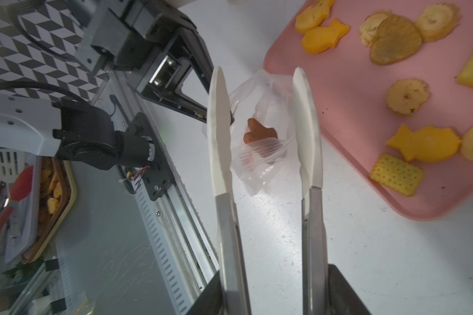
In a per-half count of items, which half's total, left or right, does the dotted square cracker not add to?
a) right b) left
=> b) left
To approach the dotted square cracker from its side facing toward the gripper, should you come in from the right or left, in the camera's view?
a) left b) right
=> a) left
